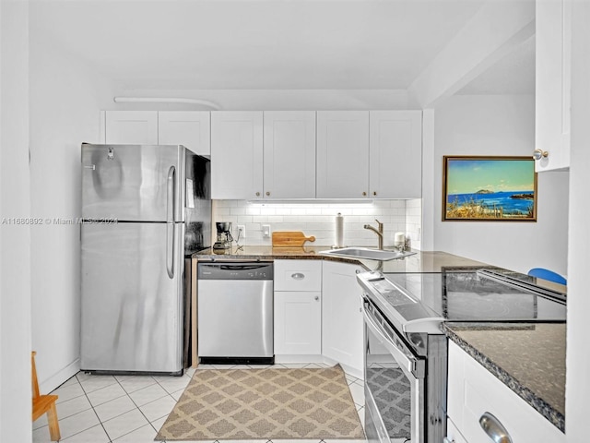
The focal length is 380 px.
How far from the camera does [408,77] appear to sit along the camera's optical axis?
3.48 m

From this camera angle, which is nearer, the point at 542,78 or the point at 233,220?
the point at 542,78

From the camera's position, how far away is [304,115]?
3498 mm

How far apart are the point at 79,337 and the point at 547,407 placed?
3247mm

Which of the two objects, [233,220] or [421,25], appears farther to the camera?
[233,220]

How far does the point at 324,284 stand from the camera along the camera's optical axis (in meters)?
3.16

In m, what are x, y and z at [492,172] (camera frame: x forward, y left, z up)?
(3.83, -1.98, 0.49)

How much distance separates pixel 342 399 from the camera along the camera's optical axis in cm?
260

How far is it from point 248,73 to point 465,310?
2.81m

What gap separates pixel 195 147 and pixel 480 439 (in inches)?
125

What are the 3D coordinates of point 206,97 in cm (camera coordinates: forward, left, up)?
(380, 88, 123)

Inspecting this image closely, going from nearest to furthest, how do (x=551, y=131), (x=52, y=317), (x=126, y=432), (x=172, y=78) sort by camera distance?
1. (x=551, y=131)
2. (x=126, y=432)
3. (x=52, y=317)
4. (x=172, y=78)

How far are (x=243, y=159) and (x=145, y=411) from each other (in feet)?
7.02

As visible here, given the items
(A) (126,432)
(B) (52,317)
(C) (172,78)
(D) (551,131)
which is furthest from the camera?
(C) (172,78)

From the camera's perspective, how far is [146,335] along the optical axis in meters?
2.93

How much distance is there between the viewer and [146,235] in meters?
2.91

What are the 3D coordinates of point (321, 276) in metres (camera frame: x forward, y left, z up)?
(3.17, -0.22, -0.45)

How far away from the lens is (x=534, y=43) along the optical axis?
266 cm

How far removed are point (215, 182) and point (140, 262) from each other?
101 centimetres

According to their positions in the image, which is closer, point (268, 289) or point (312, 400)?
point (312, 400)

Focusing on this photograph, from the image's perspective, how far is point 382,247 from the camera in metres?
3.53

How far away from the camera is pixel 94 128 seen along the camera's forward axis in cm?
337

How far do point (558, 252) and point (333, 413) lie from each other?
289 cm
